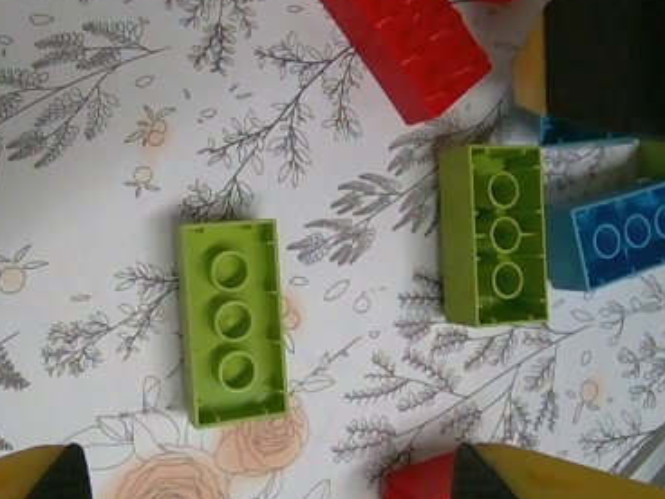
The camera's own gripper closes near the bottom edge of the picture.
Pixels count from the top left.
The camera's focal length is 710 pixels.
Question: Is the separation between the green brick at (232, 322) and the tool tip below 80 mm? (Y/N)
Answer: N

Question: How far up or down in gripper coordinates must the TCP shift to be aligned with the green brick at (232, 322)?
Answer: 58 mm down

